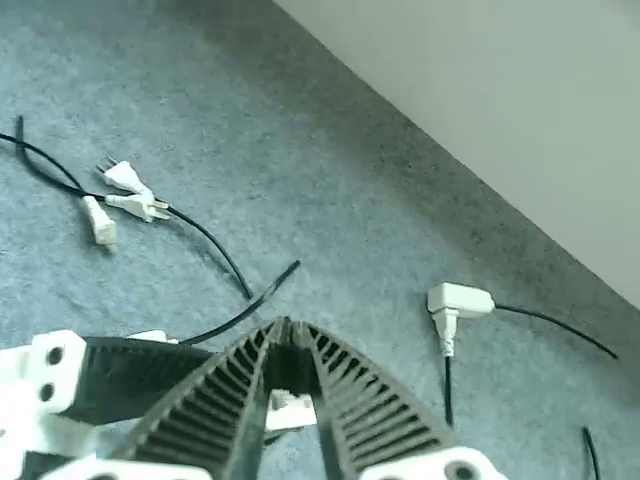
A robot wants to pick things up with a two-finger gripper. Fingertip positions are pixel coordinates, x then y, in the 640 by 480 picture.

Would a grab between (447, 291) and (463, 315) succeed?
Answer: No

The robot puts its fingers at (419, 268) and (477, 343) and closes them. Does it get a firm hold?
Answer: Yes

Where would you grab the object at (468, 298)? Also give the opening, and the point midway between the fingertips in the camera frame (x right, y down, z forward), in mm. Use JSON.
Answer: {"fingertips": [[435, 275], [475, 333]], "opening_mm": 58, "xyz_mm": [106, 54, 386]}

